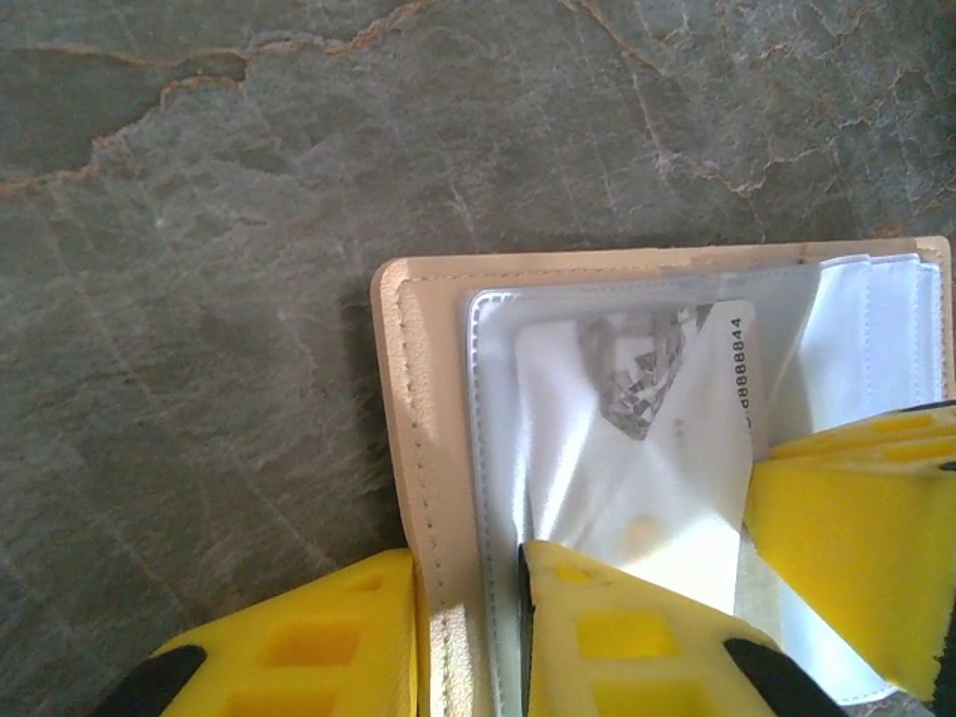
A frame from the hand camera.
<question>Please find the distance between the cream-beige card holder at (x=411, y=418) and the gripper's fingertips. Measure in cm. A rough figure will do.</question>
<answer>3 cm</answer>
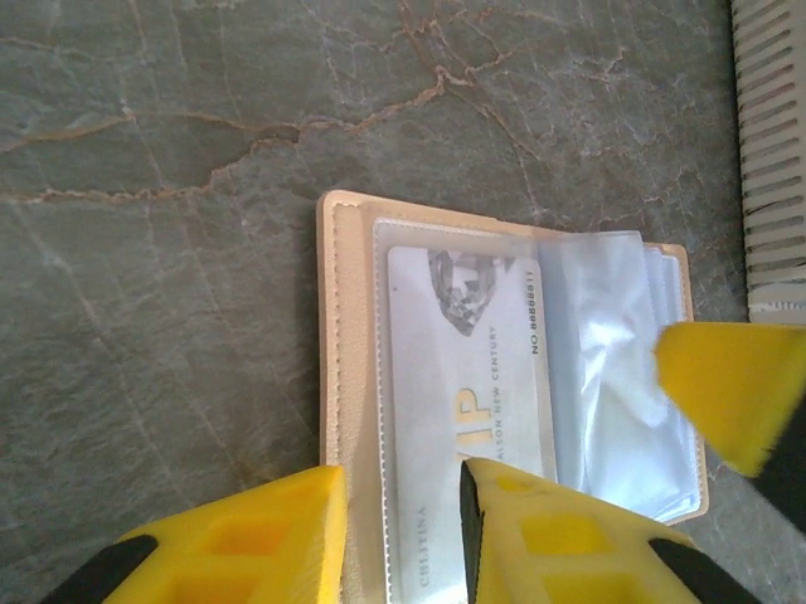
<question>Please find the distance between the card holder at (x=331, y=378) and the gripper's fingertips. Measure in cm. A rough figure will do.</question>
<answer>3 cm</answer>
